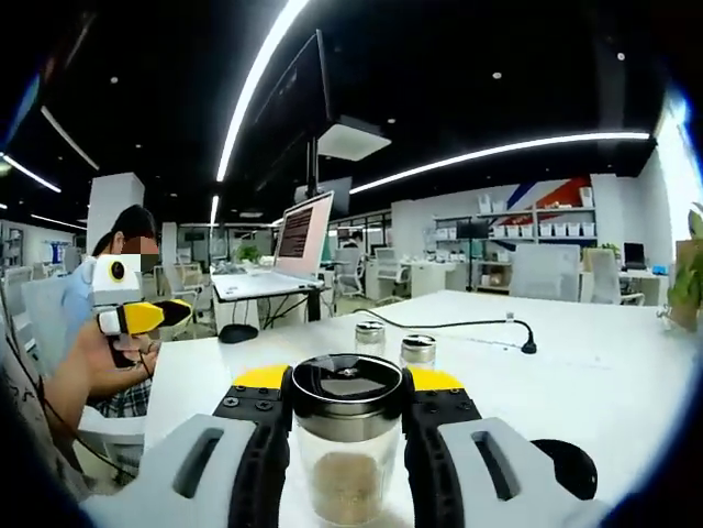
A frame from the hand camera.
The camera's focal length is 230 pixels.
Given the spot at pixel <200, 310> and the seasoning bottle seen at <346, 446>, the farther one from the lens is the spot at pixel <200, 310>.
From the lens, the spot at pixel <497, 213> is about 4.23 m away.
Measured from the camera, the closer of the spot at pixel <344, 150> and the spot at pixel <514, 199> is the spot at pixel <344, 150>.
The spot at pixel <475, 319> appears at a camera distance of 0.61 m.
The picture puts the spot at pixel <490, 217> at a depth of 4.42 m.
